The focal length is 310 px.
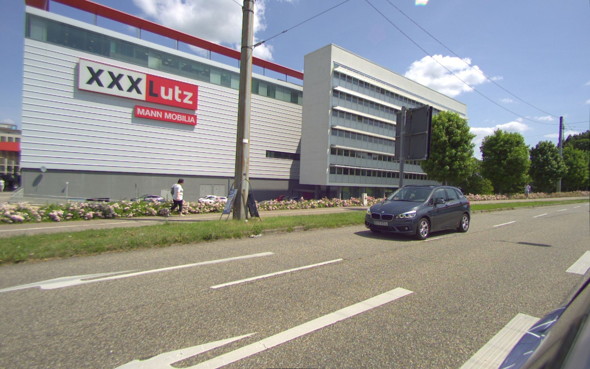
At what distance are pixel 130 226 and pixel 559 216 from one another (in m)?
19.1

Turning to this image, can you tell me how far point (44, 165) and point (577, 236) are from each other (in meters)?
55.3

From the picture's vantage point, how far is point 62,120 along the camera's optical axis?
145 ft

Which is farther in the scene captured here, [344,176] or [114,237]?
[344,176]

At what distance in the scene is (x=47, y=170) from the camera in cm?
4354

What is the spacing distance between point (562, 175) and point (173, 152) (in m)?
58.8

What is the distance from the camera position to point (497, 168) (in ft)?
113

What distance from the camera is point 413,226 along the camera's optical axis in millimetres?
8548

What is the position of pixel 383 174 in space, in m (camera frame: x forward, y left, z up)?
(65.44, -19.79, 1.29)

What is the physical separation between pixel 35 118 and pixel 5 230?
45172 millimetres

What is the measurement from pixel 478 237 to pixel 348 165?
47940 millimetres

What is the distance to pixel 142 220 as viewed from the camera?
411 inches

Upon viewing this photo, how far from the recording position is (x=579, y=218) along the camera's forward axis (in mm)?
14676

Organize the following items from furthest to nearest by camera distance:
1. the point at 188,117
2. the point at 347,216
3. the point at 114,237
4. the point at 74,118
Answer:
the point at 188,117 > the point at 74,118 > the point at 347,216 > the point at 114,237

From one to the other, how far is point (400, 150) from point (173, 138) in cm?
4593

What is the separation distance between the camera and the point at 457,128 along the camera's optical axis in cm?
2745

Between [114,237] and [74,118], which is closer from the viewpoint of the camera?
[114,237]

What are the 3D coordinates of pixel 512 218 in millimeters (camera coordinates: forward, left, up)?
(14440, -10480, -1706)

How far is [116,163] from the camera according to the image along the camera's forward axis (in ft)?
160

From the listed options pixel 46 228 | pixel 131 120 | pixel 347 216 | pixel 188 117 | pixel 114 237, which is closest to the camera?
pixel 114 237

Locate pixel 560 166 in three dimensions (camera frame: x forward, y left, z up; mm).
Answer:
(40666, -35837, 1836)

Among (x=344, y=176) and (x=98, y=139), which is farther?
(x=344, y=176)

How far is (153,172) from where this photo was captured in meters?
52.5
